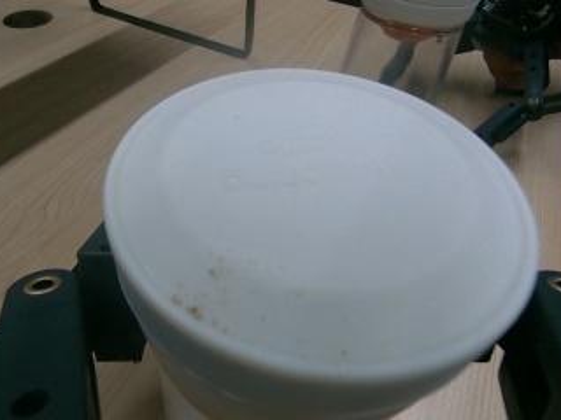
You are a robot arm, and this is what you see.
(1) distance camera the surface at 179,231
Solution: approx. 2.6 in
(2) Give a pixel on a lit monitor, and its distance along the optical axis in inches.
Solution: not in view
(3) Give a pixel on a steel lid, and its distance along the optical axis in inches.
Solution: not found
